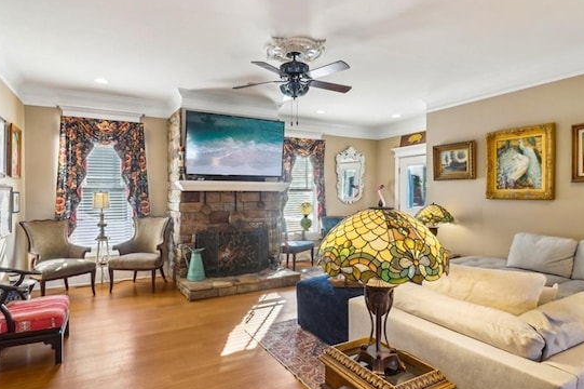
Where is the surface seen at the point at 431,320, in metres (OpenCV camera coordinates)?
(0.68, 0.62, 1.71)

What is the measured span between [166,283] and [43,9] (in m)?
3.69

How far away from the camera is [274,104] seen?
17.7ft

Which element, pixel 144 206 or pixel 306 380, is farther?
pixel 144 206

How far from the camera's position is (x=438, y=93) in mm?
5015

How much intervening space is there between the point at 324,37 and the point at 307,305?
8.18 ft

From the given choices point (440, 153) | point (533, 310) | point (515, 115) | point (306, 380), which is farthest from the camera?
point (440, 153)

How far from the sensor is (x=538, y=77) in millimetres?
4056

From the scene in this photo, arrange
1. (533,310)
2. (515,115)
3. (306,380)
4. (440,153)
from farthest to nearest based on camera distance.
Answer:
(440,153), (515,115), (306,380), (533,310)

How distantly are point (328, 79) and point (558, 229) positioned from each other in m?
3.12

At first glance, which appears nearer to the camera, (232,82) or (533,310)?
(533,310)

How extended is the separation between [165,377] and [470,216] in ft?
13.6

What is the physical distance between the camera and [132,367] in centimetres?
268

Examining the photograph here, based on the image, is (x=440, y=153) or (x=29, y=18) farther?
(x=440, y=153)

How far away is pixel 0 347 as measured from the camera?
100 inches

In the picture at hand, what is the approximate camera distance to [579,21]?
9.79ft

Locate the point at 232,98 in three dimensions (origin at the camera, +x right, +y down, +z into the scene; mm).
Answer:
(-867, -1389, 5049)

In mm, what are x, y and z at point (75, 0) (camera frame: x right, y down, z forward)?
(-1580, -1409, 2504)

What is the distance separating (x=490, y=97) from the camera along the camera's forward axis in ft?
14.9

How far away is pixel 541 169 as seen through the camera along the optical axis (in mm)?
4037

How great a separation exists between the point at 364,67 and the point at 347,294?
2.51m

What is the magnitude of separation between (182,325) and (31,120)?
142 inches

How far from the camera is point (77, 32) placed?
3016 millimetres
